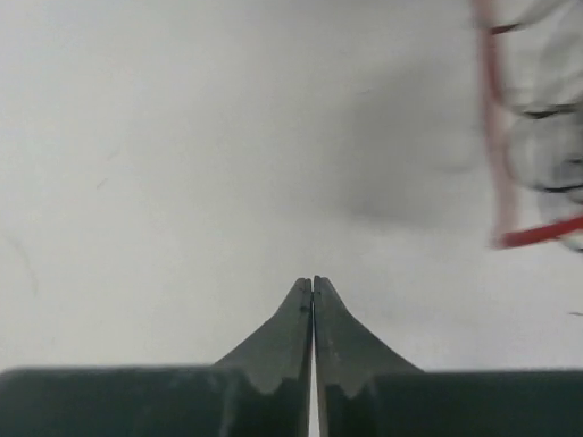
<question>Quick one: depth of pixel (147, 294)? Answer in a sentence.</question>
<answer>Along the camera's viewing axis, pixel (147, 294) is 22.9cm out.</answer>
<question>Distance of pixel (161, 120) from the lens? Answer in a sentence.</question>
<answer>From where the picture was taken, pixel (161, 120) is about 19.2cm away.</answer>
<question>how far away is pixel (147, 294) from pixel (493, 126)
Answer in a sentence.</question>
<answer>The Euclidean distance from pixel (493, 126) to pixel (147, 294) measures 17.8cm.</answer>
